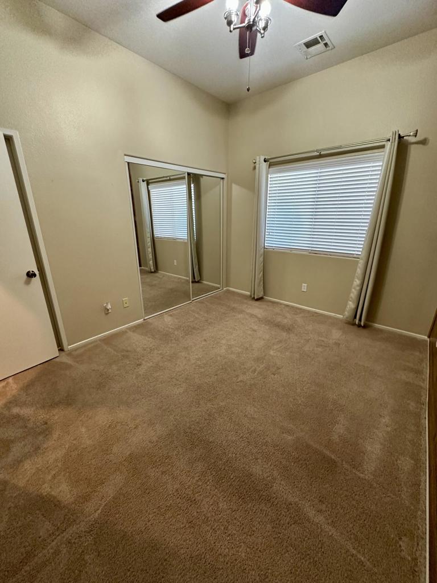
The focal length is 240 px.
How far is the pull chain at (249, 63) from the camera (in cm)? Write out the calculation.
Opposite edges: (248, 40), (248, 92)
True size ~ 36.4 cm
Apparent size = 92 - 40 = 52 px
Distance = focal length * true size / apparent size = 240 * 36.4 / 52 = 168.0 cm
